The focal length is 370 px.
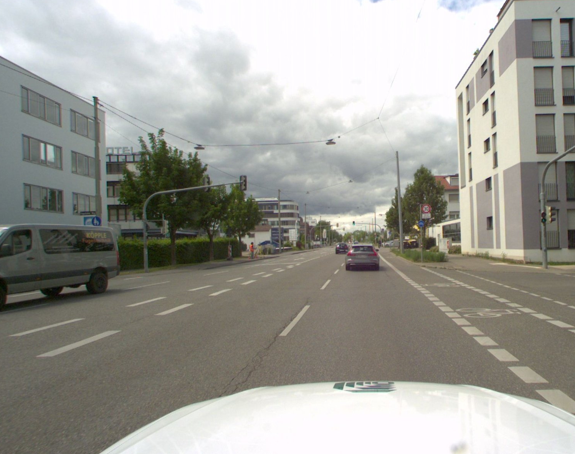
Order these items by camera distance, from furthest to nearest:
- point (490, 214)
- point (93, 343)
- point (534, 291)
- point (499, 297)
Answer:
1. point (490, 214)
2. point (534, 291)
3. point (499, 297)
4. point (93, 343)

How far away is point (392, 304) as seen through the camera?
8.47 meters

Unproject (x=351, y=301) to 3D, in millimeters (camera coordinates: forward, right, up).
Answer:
(9122, 1638, -1854)

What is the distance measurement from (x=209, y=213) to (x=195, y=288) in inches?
928

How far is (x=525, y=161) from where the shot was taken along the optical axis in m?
20.0

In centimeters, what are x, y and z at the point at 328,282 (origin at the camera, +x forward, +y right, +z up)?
(1374, 163, -204)

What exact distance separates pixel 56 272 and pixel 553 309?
14252 millimetres

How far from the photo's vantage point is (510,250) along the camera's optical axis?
2170 centimetres

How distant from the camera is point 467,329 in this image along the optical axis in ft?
18.7

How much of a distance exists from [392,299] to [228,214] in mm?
31364

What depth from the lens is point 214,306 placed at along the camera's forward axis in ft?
31.3

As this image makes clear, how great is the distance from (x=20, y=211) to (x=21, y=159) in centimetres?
388

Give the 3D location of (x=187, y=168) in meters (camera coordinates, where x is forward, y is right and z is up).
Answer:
(30.90, -7.30, 4.42)

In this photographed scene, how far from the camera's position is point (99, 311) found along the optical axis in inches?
387

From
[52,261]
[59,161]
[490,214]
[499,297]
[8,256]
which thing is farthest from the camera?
[59,161]

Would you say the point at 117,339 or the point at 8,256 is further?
the point at 8,256

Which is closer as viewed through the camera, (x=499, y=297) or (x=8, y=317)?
(x=499, y=297)

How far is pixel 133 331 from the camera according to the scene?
704cm

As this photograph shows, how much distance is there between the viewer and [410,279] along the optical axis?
13930mm

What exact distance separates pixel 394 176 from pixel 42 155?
102 ft

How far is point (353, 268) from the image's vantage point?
67.7ft

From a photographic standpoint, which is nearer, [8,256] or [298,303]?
[298,303]

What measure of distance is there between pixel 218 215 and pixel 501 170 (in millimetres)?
26199
